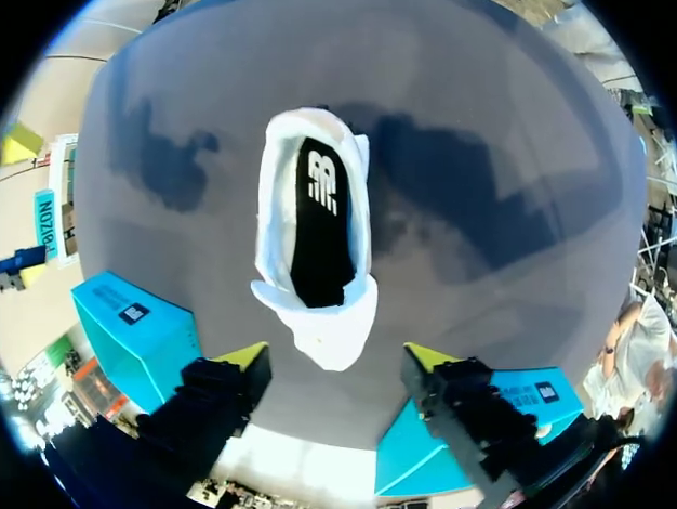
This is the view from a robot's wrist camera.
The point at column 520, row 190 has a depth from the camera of 216 mm.
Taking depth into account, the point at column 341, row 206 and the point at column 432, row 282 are 152 mm apart.
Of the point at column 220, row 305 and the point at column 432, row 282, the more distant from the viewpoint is the point at column 220, row 305.
